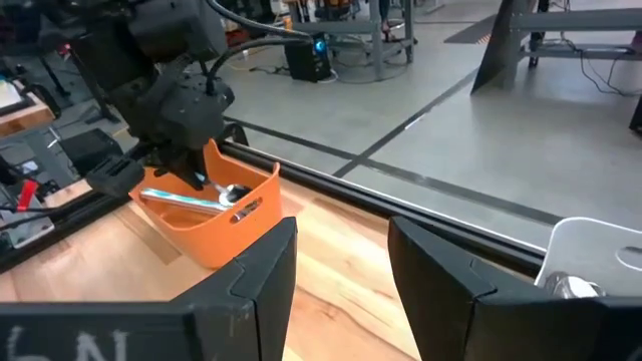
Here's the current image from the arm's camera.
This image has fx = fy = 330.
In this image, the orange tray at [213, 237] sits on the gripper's left.
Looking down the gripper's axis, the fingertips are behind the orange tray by 20 cm.
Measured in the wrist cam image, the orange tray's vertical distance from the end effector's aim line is 12 cm down.
